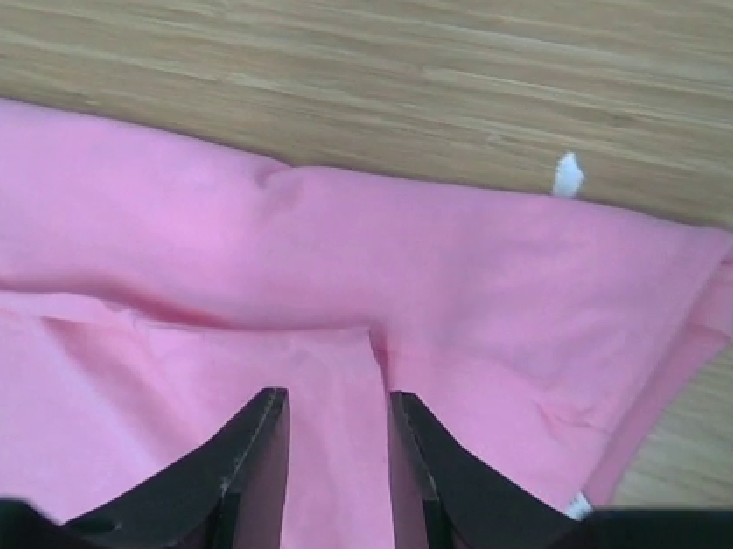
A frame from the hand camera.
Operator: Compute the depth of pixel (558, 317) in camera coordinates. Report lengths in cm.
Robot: roughly 27.8 cm
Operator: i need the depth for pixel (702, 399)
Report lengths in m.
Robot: roughly 0.267 m
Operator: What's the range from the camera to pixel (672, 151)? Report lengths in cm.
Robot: roughly 27.1 cm
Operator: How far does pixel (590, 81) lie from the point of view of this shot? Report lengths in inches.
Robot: roughly 10.9 in
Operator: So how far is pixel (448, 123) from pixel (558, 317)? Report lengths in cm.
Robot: roughly 9.2 cm
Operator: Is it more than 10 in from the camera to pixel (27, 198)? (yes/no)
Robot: yes
